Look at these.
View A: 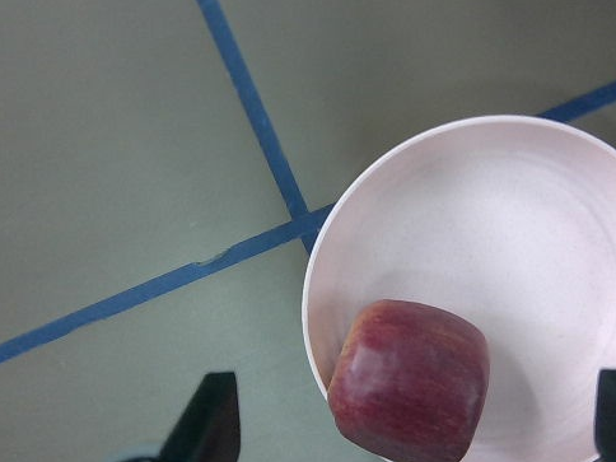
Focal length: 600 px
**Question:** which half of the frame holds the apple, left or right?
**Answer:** Right.

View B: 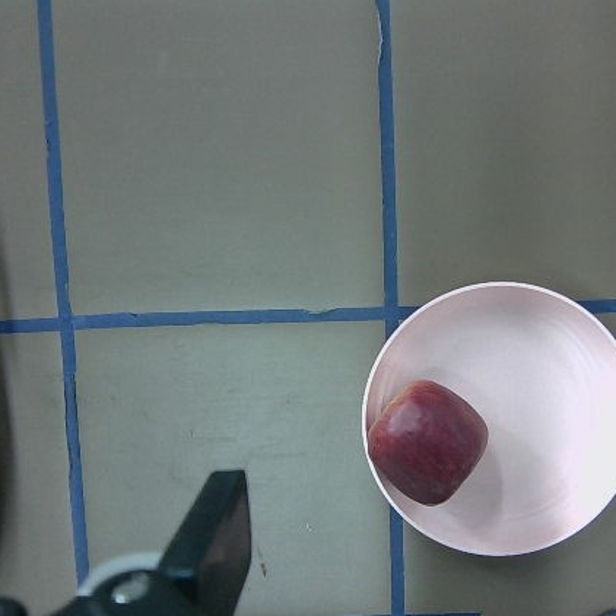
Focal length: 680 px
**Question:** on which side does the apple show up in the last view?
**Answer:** Right.

